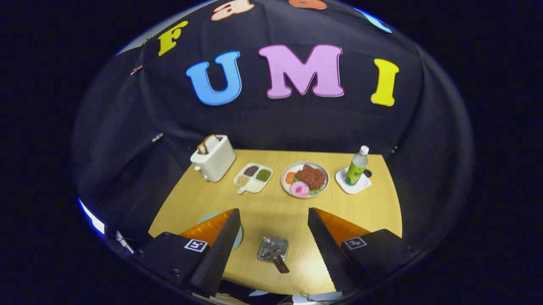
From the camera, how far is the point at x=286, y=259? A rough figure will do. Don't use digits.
Three hundred twenty millimetres.

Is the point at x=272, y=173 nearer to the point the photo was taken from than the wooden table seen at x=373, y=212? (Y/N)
N.

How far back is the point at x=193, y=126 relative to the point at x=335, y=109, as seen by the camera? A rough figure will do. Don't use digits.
Two hundred twenty-two millimetres.

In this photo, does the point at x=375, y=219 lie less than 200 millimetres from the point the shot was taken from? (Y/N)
N.

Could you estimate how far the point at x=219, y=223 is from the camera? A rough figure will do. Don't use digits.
One hundred eight millimetres.

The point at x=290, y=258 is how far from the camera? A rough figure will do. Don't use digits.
Three hundred twenty-two millimetres.

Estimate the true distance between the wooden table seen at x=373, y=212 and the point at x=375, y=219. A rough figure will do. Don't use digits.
Thirty-six millimetres.

